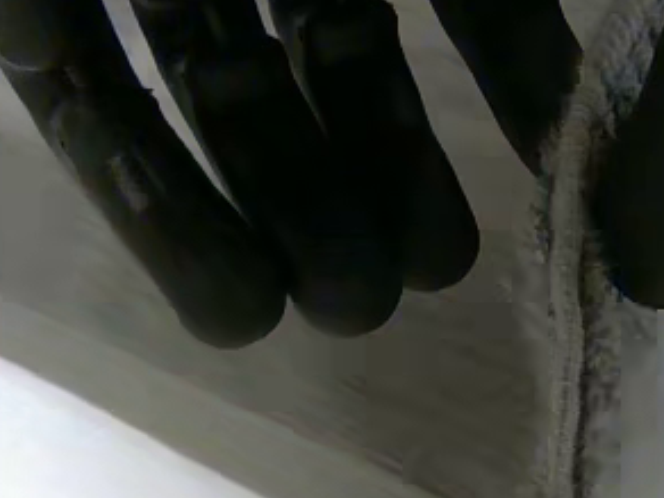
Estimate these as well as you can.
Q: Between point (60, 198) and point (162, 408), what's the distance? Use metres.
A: 0.082 metres
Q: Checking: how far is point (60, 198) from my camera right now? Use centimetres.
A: 30.6 centimetres
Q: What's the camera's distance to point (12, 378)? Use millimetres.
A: 294 millimetres
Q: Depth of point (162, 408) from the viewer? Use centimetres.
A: 27.0 centimetres
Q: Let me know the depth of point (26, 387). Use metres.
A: 0.291 metres
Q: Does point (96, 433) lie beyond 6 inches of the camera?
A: yes
